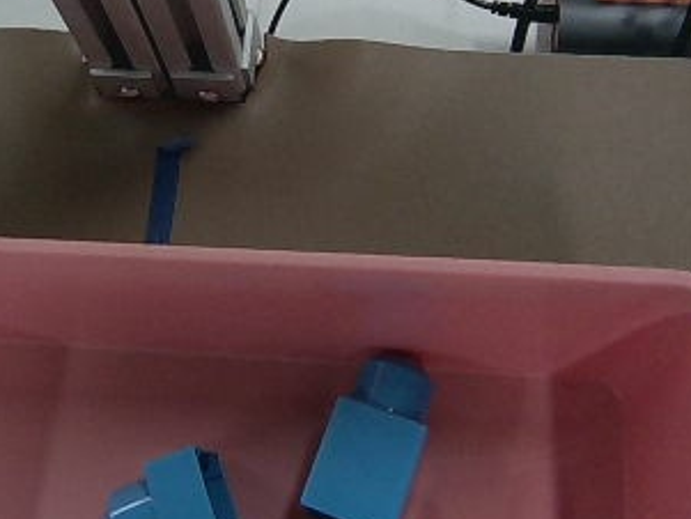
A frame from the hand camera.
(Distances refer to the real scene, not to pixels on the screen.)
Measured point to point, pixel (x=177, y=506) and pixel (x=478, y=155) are 176 mm apart.
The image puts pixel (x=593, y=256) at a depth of 409 mm.
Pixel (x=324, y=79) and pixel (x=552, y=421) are 159 mm apart.
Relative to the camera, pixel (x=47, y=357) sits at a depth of 405 mm.
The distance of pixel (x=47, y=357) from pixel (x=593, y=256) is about 210 mm.
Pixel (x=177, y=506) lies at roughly 355 mm from the camera.
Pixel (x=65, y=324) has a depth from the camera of 381 mm.
